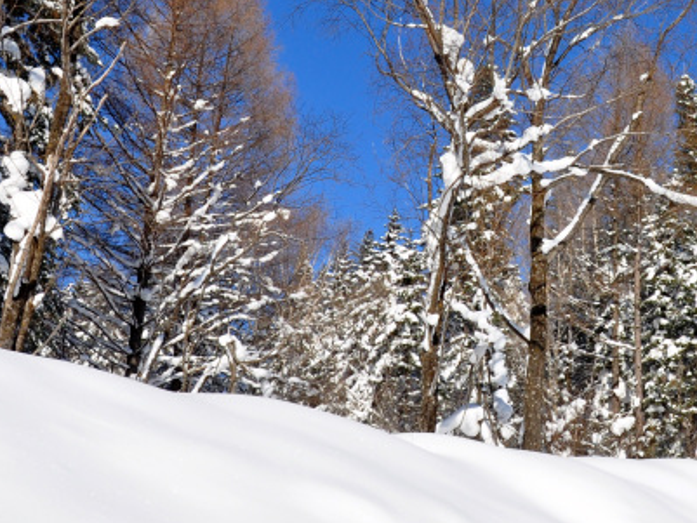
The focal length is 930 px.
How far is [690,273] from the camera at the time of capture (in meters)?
20.3

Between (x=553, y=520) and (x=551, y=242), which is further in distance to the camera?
(x=551, y=242)

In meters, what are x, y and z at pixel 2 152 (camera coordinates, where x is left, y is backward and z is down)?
(4.14, -12.49, -1.40)

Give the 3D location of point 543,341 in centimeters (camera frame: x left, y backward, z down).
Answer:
(-201, -948, 83)

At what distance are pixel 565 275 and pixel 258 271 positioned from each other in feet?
20.5

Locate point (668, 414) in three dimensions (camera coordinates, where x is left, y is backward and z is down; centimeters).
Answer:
(-748, -2127, 364)

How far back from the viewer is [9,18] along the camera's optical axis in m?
12.4

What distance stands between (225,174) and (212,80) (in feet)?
4.41

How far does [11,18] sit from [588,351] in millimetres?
16456

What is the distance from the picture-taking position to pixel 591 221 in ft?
64.4

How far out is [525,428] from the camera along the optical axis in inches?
366

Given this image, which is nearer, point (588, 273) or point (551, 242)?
point (551, 242)

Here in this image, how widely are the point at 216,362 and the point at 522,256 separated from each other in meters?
6.26

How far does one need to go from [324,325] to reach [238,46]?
200 inches

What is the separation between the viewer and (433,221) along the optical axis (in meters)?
9.56

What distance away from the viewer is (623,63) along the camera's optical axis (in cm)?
1079

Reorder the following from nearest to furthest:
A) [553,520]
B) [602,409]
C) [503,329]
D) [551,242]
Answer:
1. [553,520]
2. [551,242]
3. [503,329]
4. [602,409]

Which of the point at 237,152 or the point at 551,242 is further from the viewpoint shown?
the point at 237,152

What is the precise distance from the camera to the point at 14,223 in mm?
8110

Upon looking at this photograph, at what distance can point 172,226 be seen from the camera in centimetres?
1301

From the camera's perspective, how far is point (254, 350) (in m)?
13.5

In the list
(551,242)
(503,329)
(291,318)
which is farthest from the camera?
(291,318)

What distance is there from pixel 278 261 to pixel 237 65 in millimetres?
4342
